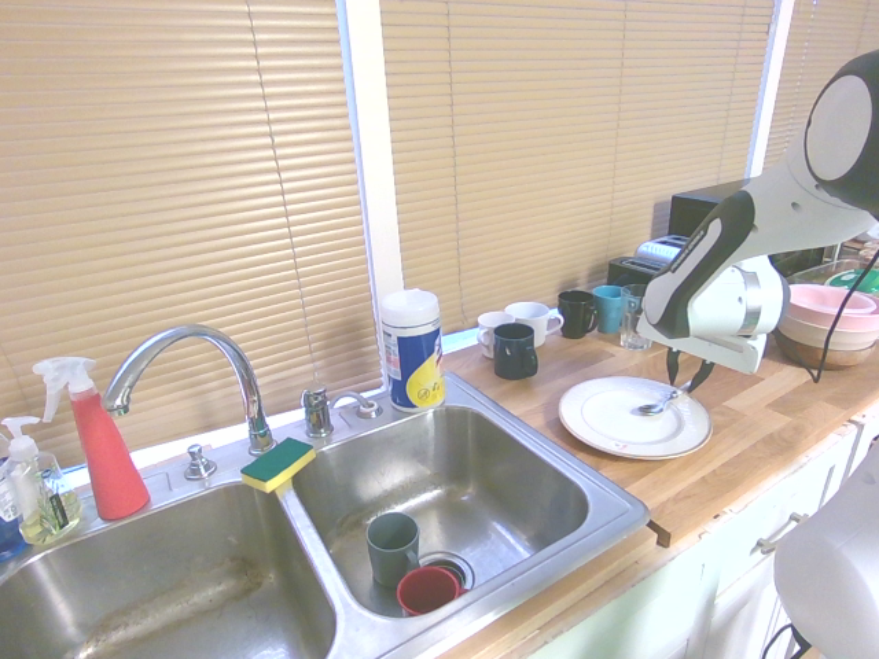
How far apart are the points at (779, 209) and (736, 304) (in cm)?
19.1
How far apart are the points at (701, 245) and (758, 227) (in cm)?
7.6
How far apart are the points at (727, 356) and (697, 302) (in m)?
0.234
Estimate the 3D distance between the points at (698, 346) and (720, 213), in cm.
36.1
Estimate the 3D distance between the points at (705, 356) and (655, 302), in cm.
24.0
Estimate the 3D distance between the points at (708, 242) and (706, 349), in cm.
33.2
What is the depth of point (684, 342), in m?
0.910
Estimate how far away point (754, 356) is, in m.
0.840
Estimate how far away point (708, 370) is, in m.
0.922
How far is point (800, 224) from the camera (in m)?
0.533
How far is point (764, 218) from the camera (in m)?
0.555
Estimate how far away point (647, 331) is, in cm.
94.3
